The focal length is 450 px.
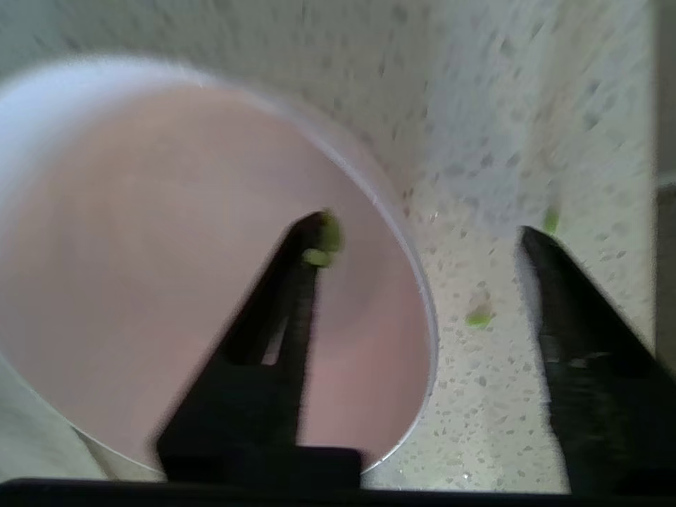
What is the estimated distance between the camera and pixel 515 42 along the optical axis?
0.376 ft

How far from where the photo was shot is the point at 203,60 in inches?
5.41

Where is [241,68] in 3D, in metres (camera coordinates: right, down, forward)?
(-0.028, -0.054, 0.136)

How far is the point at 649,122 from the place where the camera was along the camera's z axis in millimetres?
112

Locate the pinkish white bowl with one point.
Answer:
(139, 267)

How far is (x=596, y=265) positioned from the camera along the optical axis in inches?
5.13

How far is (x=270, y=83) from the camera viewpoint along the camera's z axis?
13.6 centimetres

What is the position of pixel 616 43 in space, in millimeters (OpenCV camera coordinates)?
(70, -53, 108)

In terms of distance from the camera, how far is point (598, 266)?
0.426 feet

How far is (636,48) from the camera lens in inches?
4.20

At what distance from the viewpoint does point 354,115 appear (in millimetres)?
134
